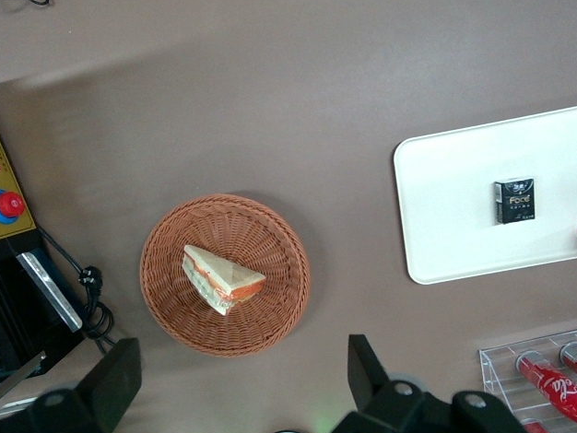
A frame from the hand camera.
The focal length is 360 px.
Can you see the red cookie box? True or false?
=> False.
Where in the image can you see a sandwich?
=> [222, 278]
